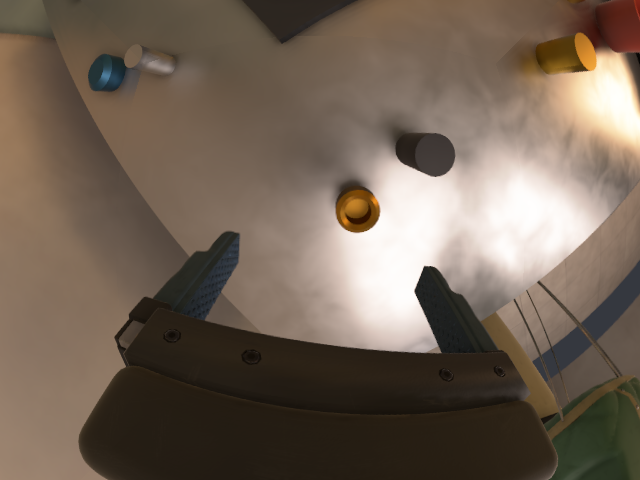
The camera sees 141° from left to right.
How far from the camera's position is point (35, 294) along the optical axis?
24.8 cm

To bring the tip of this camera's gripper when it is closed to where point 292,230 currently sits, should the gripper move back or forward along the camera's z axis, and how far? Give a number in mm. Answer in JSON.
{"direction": "forward", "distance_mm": 106}

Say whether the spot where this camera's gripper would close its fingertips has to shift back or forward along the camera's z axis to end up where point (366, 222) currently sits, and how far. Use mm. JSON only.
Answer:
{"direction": "forward", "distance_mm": 78}

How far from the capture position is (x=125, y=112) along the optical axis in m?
0.210

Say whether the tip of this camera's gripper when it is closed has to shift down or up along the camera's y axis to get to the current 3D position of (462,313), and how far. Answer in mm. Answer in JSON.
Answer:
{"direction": "down", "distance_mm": 20}

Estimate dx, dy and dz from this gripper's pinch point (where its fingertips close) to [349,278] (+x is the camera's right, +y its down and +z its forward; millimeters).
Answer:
(25, 27, 125)

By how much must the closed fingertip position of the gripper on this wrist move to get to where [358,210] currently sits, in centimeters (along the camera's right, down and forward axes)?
(3.0, -4.3, 9.4)

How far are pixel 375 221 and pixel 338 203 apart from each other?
3.7 cm

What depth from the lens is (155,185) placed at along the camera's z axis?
0.798ft

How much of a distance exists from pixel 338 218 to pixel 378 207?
37 millimetres

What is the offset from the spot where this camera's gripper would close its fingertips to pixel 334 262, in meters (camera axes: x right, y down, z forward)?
(0.008, 0.009, 0.118)

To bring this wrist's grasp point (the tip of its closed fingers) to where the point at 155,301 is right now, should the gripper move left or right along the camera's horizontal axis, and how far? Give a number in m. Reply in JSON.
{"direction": "left", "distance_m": 0.063}

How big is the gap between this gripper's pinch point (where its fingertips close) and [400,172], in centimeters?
13.0

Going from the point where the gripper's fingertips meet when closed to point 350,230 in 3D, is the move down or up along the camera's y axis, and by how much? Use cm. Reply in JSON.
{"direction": "up", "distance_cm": 2.3}

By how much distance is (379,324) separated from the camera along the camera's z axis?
0.989 feet

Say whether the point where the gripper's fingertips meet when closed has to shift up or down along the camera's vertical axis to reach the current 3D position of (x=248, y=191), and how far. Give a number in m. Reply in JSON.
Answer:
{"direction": "up", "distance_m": 0.062}

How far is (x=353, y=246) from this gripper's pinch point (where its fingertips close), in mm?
114

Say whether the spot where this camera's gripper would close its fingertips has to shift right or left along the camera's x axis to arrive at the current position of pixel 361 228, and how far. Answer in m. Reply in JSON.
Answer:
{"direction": "right", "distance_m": 0.030}

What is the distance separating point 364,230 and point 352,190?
3.8 cm

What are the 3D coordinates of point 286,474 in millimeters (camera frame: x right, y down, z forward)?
(-6, 39, 31)
